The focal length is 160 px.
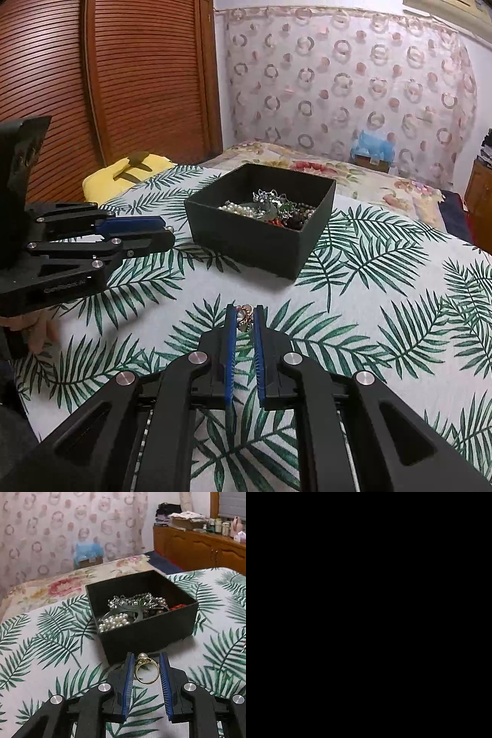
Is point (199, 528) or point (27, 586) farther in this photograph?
point (199, 528)

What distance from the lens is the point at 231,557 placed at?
3.603 feet

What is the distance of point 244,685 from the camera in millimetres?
135

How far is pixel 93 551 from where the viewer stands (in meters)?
1.915

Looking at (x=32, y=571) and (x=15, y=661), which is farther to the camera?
(x=32, y=571)

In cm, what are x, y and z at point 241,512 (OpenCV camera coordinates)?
(124.7, -117.3, 111.6)

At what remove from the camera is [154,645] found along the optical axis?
19.9cm

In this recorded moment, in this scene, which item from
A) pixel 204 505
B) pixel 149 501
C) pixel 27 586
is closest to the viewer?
pixel 27 586

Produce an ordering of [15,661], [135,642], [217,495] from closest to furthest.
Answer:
[135,642], [15,661], [217,495]

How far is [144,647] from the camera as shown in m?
0.194

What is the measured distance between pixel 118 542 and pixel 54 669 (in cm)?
210.9

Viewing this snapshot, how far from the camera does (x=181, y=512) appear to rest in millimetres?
1755

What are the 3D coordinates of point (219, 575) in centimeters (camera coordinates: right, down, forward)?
(26.7, -11.5, 37.5)

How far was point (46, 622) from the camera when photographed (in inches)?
11.33

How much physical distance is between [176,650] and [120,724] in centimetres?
12.0

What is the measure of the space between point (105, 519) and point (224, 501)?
60.60 inches

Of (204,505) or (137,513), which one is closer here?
(204,505)

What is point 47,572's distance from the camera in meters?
1.891

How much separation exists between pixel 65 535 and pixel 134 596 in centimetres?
191.5

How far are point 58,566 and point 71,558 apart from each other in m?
0.203

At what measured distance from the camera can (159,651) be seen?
202mm

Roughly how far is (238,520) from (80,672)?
5.835ft

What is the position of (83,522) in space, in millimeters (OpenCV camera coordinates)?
(-550, -1174, 1748)
